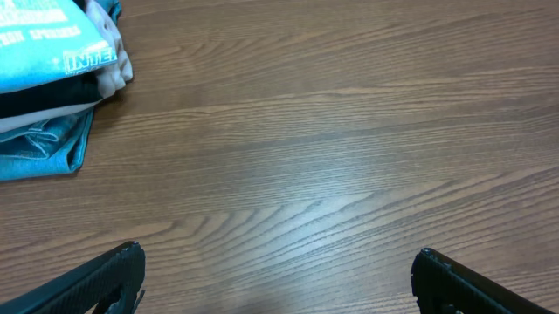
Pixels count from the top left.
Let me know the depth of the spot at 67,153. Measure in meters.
0.354 m
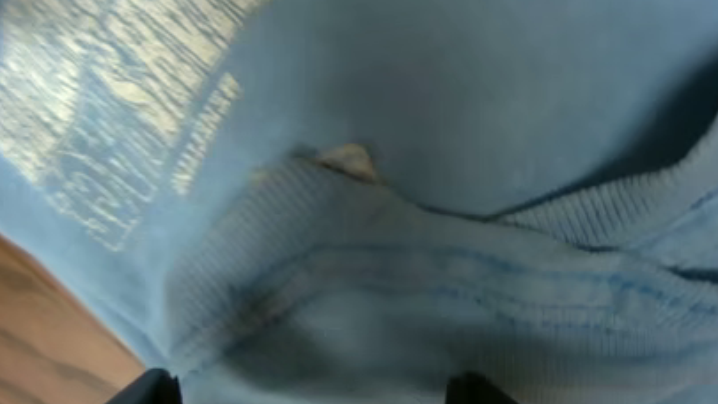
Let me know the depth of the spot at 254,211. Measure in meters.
0.111 m
